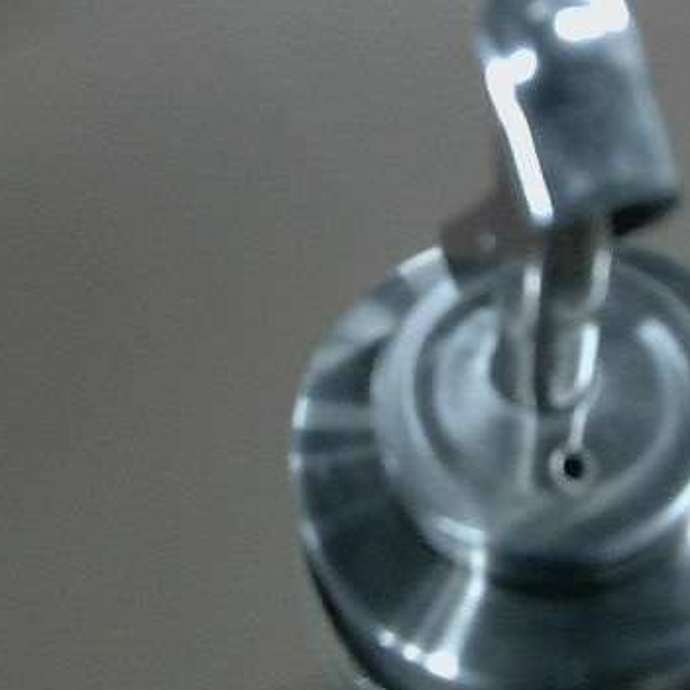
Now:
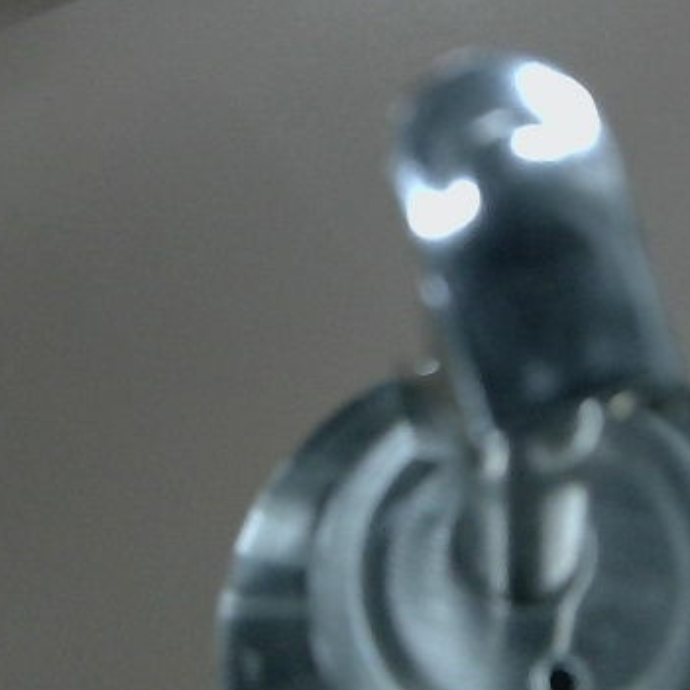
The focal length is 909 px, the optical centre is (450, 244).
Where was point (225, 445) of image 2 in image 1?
[236, 372]
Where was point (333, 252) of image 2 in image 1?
[338, 196]
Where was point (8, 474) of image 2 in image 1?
[30, 397]
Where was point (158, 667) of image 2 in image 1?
[176, 571]
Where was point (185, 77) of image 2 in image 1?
[193, 28]
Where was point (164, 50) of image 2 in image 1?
[172, 1]
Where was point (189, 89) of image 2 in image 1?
[197, 39]
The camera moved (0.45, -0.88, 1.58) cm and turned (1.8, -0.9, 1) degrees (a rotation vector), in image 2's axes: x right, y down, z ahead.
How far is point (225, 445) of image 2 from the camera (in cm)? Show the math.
In image 1: (236, 372)
Lens distortion: small
With the camera's turn undone = (236, 372) rotated by (-1.8, 0.9, -1) degrees = (253, 404)
Shift in y = 404 − 445 = -41 px
Pixels from centre = 404 − 244 = 160 px
Depth = (focal length × move down − pixels from centre × move ahead) ÷ shift = (909 × (-0.88) − 160 × 1.58) ÷ (-41) = (-799.92 − 252.8) ÷ (-41) = -1052.72 ÷ (-41) = 25.7 cm
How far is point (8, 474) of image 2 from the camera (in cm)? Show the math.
In image 1: (30, 397)
Lens distortion: small
With the camera's turn undone = (30, 397) rotated by (-1.8, 0.9, -1) degrees = (48, 433)
Shift in y = 433 − 474 = -41 px
Pixels from centre = 433 − 244 = 189 px
Depth = (focal length × move down − pixels from centre × move ahead) ÷ shift = (909 × (-0.88) − 189 × 1.58) ÷ (-41) = (-799.92 − 298.62) ÷ (-41) = -1098.54 ÷ (-41) = 26.8 cm
